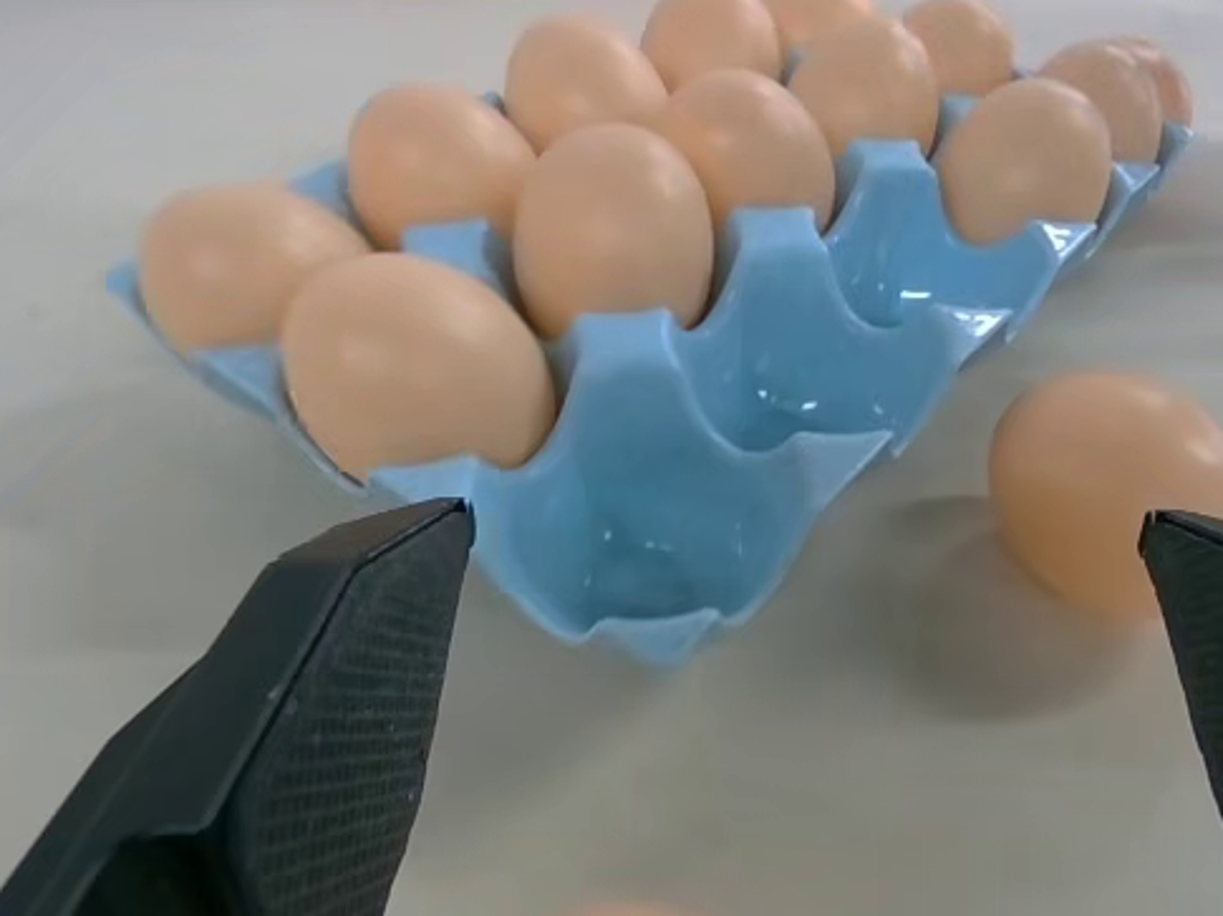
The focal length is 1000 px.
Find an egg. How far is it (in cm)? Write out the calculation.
Position in the image: (407, 364)
Opposite edges: (286, 375), (540, 350)
Size in the image = sqrt((540 - 286)**2 + (375 - 350)**2) = 255 px
Physical size ~ 3.8 cm
Distance from the camera = focal length * physical size / size in the image = 1000 * 3.8 / 255 = 14.9 cm
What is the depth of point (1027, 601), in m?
0.17
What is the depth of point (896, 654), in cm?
16.0
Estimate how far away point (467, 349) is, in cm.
15.2
